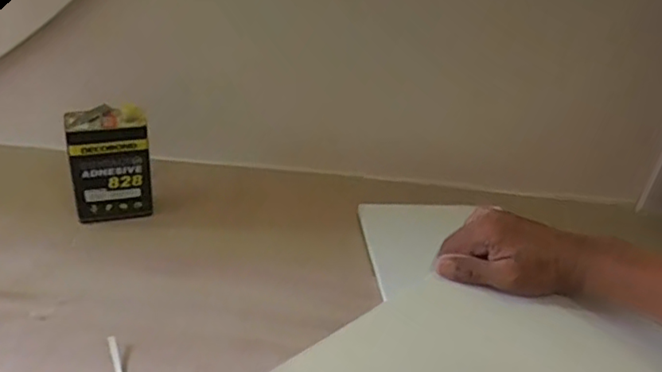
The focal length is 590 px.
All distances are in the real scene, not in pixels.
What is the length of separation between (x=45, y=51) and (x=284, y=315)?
34.07 inches

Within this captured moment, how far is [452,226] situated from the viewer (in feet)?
4.353

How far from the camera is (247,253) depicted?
4.525 feet

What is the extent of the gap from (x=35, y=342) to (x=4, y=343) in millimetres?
58

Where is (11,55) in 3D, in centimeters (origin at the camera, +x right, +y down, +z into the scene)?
(-79.2, -32.4, 146.9)

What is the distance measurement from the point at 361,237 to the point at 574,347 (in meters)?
0.881

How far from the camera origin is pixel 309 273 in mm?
1312

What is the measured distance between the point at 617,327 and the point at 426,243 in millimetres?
740

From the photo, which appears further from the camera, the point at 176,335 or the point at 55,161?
the point at 55,161

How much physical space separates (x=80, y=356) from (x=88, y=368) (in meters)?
0.031

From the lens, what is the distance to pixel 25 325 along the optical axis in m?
1.092

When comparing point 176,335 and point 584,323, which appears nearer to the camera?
point 584,323

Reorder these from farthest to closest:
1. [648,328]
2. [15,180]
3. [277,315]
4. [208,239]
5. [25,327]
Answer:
[15,180]
[208,239]
[277,315]
[25,327]
[648,328]

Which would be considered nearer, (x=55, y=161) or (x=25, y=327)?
(x=25, y=327)

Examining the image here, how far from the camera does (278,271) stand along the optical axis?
1312mm

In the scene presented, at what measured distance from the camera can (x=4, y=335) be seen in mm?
1074

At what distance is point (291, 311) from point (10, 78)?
93.2 cm

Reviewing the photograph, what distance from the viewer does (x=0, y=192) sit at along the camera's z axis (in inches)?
63.14

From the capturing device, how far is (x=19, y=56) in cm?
146.9

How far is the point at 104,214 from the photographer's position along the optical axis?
1375 mm

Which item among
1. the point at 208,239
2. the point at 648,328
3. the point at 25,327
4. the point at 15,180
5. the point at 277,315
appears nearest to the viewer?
the point at 648,328

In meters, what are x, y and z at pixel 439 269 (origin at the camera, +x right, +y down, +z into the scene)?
(0.099, 0.076, 0.540)

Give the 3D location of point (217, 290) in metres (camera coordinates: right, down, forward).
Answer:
(-0.244, 0.225, 1.278)
